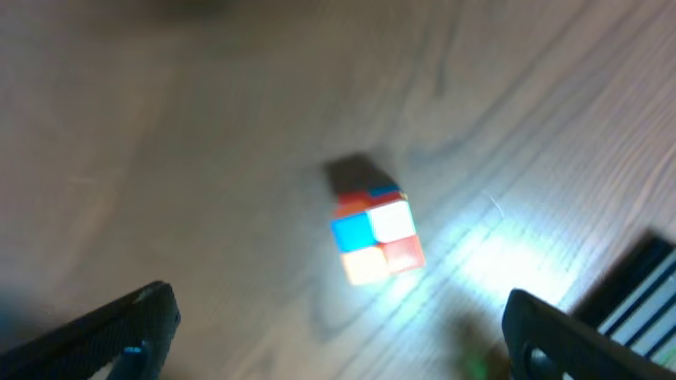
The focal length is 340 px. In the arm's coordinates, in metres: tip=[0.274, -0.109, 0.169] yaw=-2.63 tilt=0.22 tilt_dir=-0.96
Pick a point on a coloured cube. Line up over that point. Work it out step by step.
Coloured cube: at (372, 225)
Where the gripper would land: (341, 185)
Gap right in the image ≈ 0.021 m
Gap up in the image ≈ -0.016 m
Image right, in the arm's axes = (cos(yaw), sin(yaw)) = (cos(-2.63), sin(-2.63)) = (-0.872, -0.490)
Image up, in the arm's axes = (-sin(yaw), cos(yaw)) = (0.490, -0.872)
Move = gap right · image right + gap up · image up = 0.021 · (-0.872, -0.490) + (-0.016) · (0.490, -0.872) = (-0.026, 0.004) m
New position = tip + move = (0.274, -0.109) + (-0.026, 0.004) = (0.248, -0.105) m
Length of the move = √((-0.026)² + 0.004²) = 0.026 m
Lined up to begin with (within 0.02 m)? 0.026 ≥ 0.02, so no
